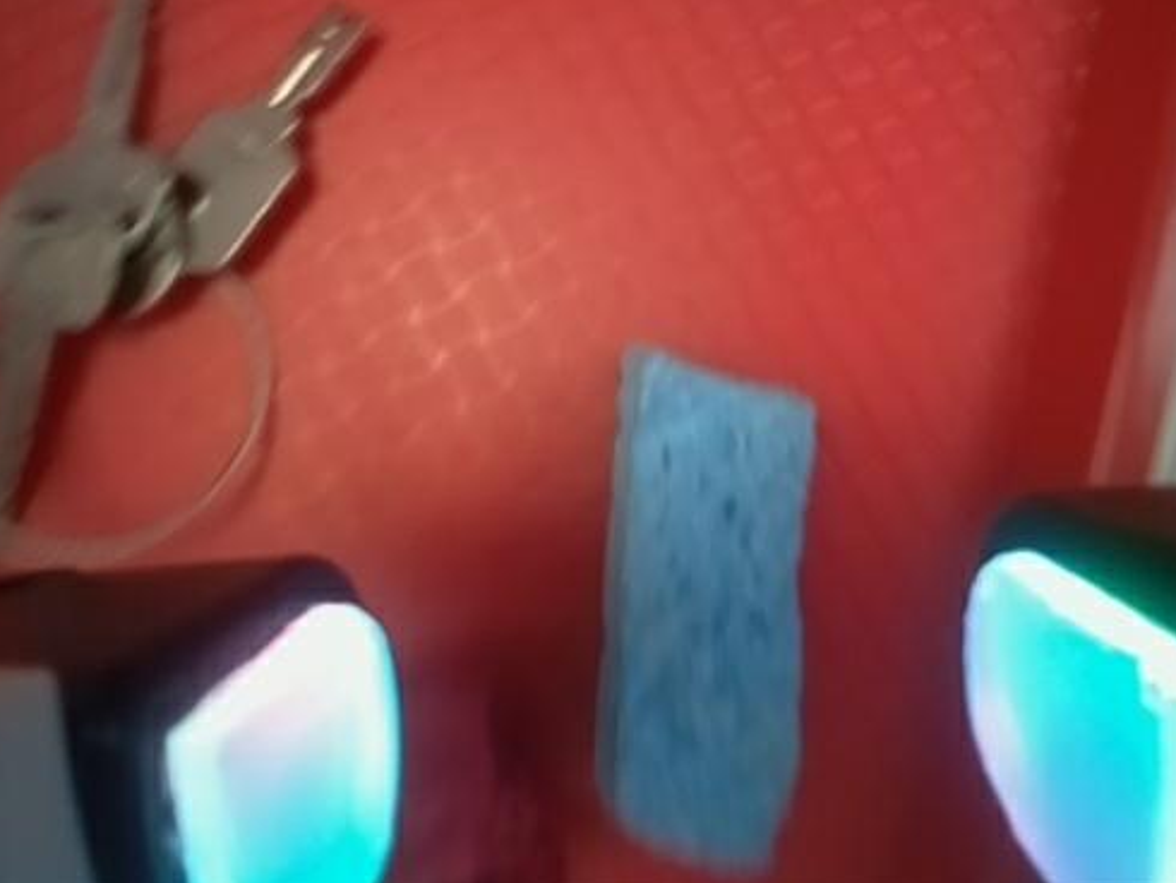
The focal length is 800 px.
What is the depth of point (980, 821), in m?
0.122
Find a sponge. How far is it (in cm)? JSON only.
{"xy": [716, 452], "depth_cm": 11.3}
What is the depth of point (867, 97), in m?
0.141
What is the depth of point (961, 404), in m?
0.138
